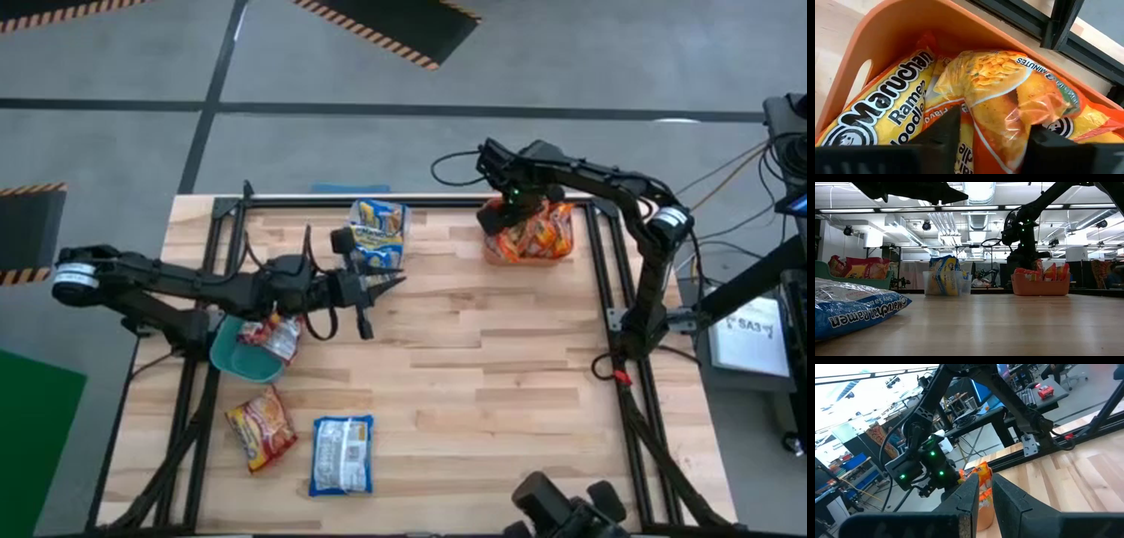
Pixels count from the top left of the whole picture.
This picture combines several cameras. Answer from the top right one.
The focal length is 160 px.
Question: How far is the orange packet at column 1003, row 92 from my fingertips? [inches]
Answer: 1.5 inches

